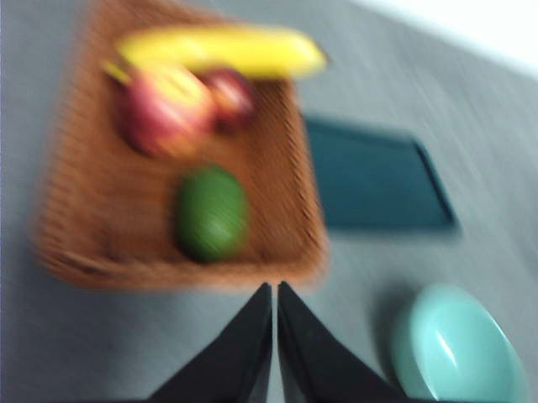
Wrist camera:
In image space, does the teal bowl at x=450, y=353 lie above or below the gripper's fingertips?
below

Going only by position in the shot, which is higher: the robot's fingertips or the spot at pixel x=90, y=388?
the robot's fingertips

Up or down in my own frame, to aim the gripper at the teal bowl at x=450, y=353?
down

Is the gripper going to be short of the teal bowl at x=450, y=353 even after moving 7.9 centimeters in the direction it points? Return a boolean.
true

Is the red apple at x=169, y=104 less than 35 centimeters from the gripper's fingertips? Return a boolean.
true

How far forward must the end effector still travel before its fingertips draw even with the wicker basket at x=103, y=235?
~15.2 centimeters

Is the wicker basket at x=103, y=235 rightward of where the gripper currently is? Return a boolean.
false

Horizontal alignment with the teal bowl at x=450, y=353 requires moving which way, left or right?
right

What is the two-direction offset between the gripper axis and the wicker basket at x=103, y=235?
12.8 centimeters to the left, 5.2 centimeters down

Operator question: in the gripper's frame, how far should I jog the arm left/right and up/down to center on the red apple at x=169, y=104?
8.1 centimeters to the left, 3.9 centimeters up

